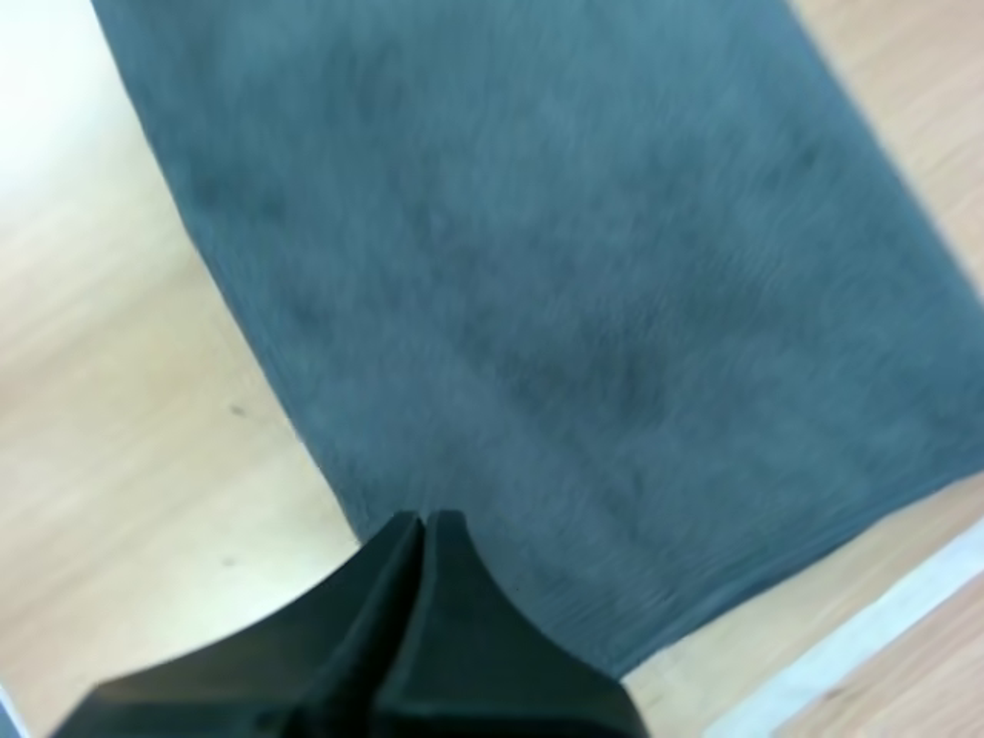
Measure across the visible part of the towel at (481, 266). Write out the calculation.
True span ≈ 19.2 cm
Edge pixels: (273, 386), (828, 68)
Span in the image = √((828 − 273)² + (386 − 68)²) = 640 px
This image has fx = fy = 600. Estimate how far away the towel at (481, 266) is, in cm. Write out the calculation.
Depth = focal length × true span ÷ span in the image = 600 × 19.2 ÷ 640 = 18.0 cm
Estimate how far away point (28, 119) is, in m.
0.190
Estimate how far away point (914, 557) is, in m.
0.175
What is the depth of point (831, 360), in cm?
17.1
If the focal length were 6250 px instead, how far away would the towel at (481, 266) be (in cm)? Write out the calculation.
Depth = focal length × true span ÷ span in the image = 6250 × 19.2 ÷ 640 = 187.5 cm
